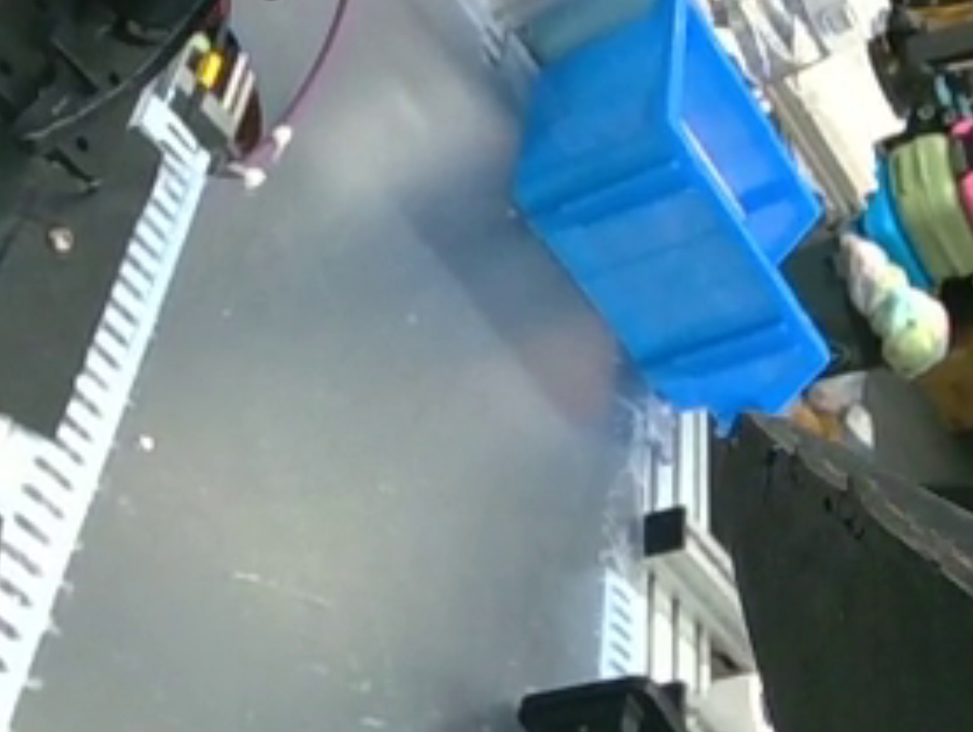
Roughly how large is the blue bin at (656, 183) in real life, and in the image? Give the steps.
Real span ≈ 25.1 cm
Opposite edges: (574, 54), (797, 394)
Apparent span = sqrt((797 - 574)^2 + (394 - 54)^2) = 407 px
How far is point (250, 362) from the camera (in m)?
0.559
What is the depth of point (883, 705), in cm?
10.6
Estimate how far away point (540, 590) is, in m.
0.688
